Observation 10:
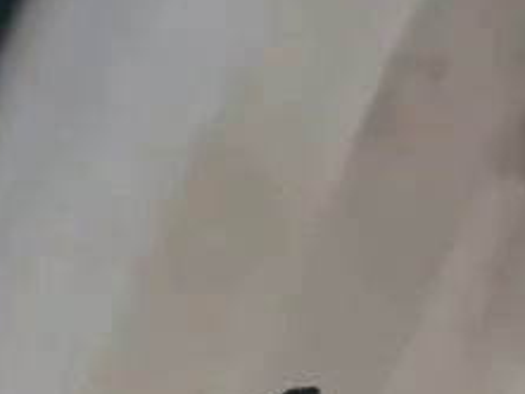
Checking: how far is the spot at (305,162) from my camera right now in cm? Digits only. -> 27.5
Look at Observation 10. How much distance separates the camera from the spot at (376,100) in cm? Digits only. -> 27.6
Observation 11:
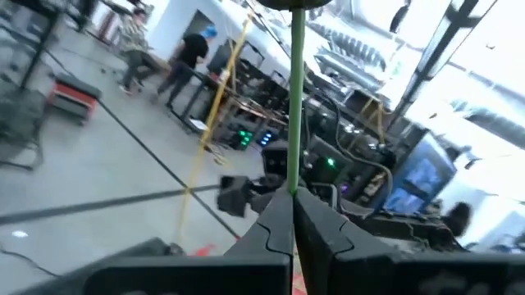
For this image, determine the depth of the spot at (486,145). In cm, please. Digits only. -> 375.9
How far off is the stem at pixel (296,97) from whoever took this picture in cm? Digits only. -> 9.3
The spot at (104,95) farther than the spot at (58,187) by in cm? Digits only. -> 178.2
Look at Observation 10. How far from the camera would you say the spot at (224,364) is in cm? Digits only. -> 27.6
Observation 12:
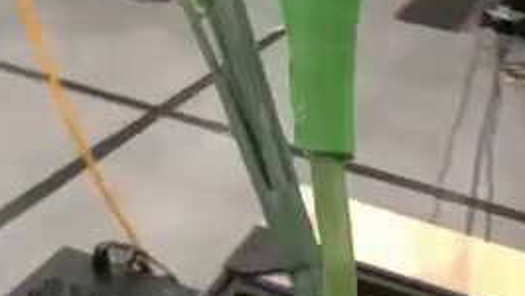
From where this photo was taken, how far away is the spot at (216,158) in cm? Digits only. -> 236.9
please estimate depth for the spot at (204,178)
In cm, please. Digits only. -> 224.5
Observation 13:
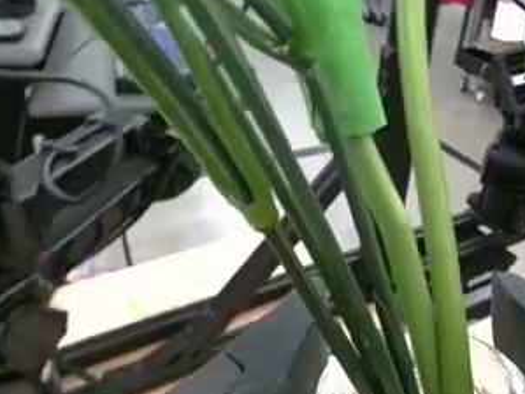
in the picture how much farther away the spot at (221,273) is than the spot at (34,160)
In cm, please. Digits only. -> 22.2
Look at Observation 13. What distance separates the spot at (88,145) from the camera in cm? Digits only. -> 49.2
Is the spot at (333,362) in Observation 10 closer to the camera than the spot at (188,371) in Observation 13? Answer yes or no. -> yes
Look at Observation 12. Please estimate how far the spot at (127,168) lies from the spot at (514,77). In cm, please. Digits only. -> 201.6
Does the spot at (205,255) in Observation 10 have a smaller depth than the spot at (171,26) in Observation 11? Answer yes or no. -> yes
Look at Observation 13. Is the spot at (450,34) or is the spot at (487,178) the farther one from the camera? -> spot at (450,34)
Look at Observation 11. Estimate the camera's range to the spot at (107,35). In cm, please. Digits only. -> 452.8
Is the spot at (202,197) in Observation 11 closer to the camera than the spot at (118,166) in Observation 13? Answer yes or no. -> no
